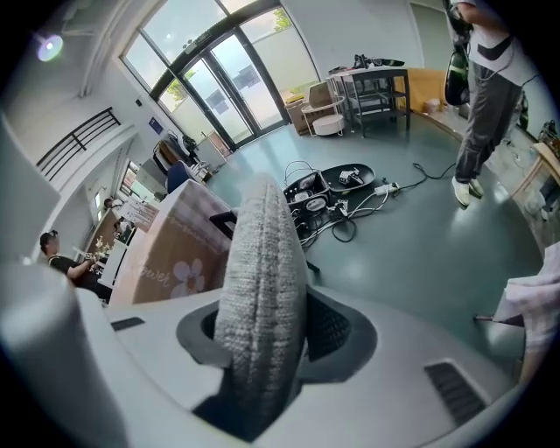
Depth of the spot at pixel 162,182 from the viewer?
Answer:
345.6 centimeters
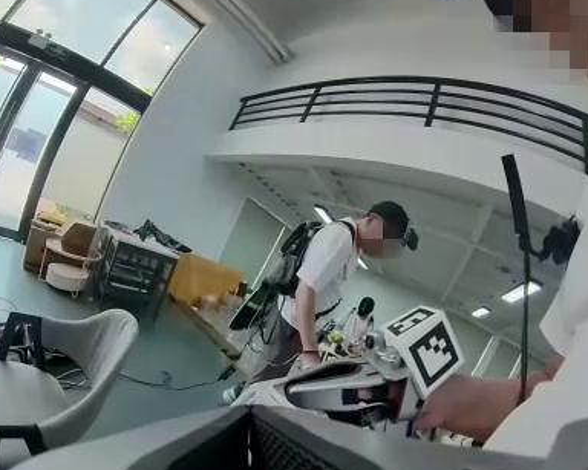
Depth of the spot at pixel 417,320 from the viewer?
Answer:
23.2 centimeters
